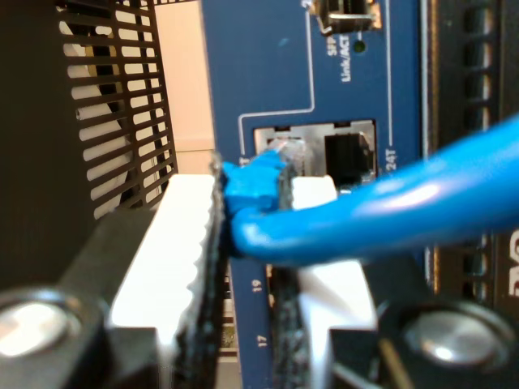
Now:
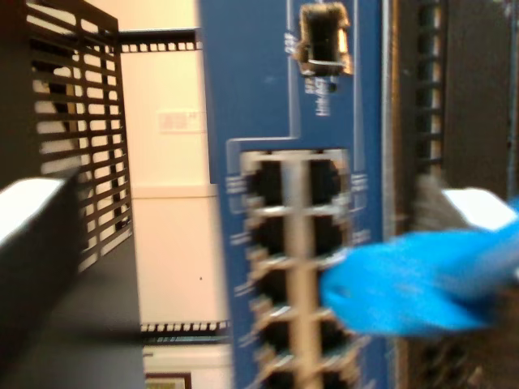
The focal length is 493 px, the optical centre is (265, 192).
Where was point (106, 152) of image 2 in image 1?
[147, 113]
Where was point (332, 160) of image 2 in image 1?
[361, 133]
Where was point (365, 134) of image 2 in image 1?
[401, 101]
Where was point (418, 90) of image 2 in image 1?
[466, 45]
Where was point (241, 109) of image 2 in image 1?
[252, 79]
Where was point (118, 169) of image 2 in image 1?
[161, 129]
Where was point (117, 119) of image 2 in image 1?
[156, 77]
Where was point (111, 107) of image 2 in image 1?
[149, 65]
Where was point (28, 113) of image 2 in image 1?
[61, 80]
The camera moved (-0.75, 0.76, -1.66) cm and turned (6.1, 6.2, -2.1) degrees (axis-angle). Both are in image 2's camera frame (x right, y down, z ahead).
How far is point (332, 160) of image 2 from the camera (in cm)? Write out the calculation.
Match in image 1: (361, 133)
Lens distortion: small
Without the rotation = (361, 133) rotated by (-6.1, -6.2, 2.1) degrees = (307, 189)
Shift in y = 189 − 160 = 29 px
Pixels from centre = 189 − 192 = -3 px
Depth = (focal length × move down − pixels from centre × move ahead) ÷ shift = (493 × 0.76 − (-3) × (-1.66)) ÷ 29 = (374.68 − 4.98) ÷ 29 = 369.7 ÷ 29 = 12.7 cm
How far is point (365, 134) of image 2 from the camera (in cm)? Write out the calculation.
Match in image 1: (401, 101)
Lens distortion: small
Without the rotation = (401, 101) rotated by (-6.1, -6.2, 2.1) degrees = (346, 160)
Shift in y = 160 − 134 = 26 px
Pixels from centre = 160 − 192 = -32 px
Depth = (focal length × move down − pixels from centre × move ahead) ÷ shift = (493 × 0.76 − (-32) × (-1.66)) ÷ 26 = (374.68 − 53.12) ÷ 26 = 321.56 ÷ 26 = 12.4 cm
